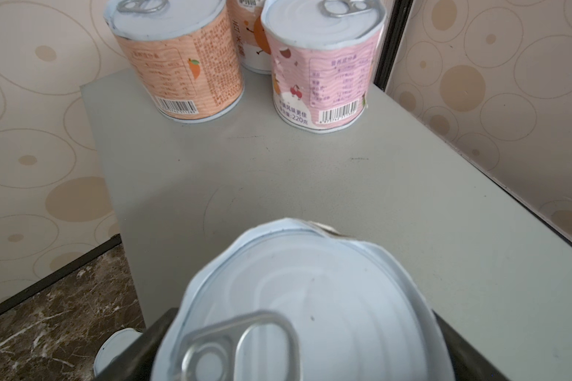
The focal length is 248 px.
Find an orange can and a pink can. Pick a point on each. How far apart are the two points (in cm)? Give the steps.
Orange can: at (175, 49), depth: about 14.5 cm
Pink can: at (320, 57), depth: about 13.6 cm
Difference across the image: about 8.5 cm
Depth difference = 14.5 - 13.6 = 0.9 cm
Distance = sqrt(difference across the image^2 + depth difference^2) = sqrt(8.5^2 + 0.9^2) = 8.5 cm
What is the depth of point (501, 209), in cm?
14.8
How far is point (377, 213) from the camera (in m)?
0.15
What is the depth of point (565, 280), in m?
0.13
